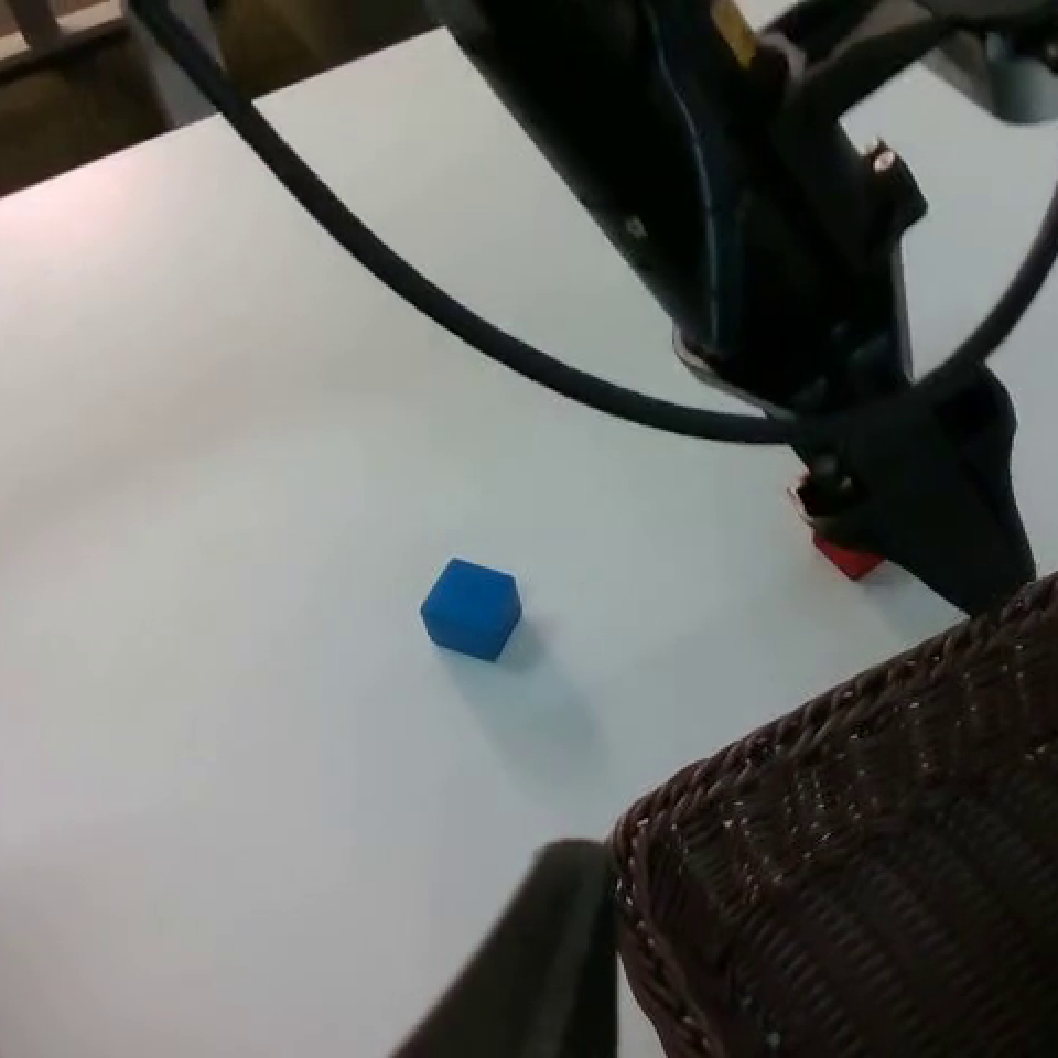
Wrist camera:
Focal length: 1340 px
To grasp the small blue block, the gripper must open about 1.5 inches.
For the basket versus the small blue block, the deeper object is the small blue block.
